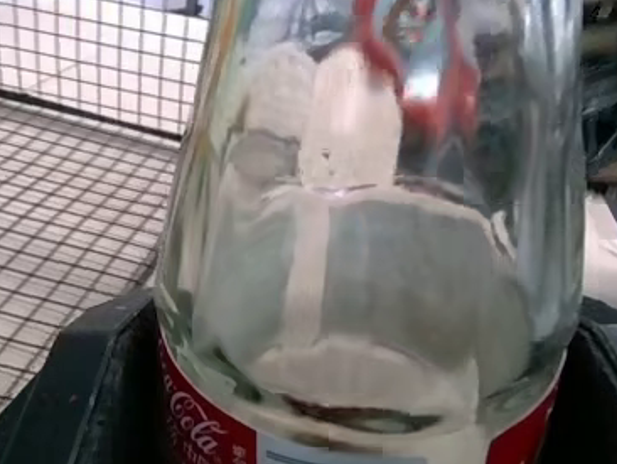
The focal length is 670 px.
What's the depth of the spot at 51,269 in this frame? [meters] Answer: 0.269 meters.
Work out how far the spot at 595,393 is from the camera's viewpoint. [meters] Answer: 0.073 meters.
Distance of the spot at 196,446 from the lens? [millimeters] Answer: 69 millimeters.
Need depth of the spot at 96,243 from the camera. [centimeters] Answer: 29.2 centimeters.
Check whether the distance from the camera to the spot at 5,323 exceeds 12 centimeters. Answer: Yes.
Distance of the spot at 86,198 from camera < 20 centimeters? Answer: No.
